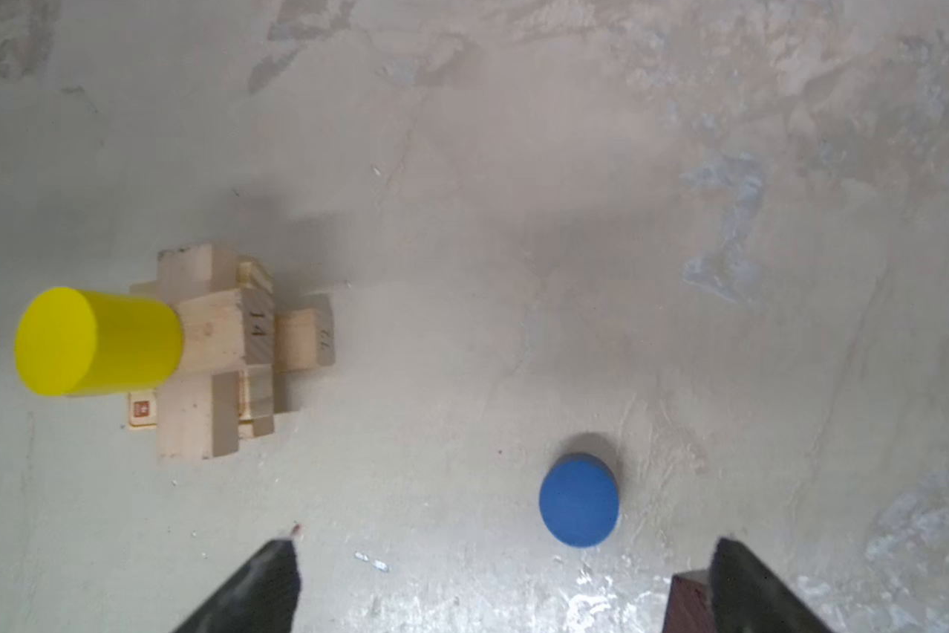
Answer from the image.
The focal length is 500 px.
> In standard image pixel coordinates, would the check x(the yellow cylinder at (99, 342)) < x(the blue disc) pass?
yes
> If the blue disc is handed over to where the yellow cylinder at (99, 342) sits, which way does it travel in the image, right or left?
left
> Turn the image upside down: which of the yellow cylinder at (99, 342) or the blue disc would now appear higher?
the blue disc
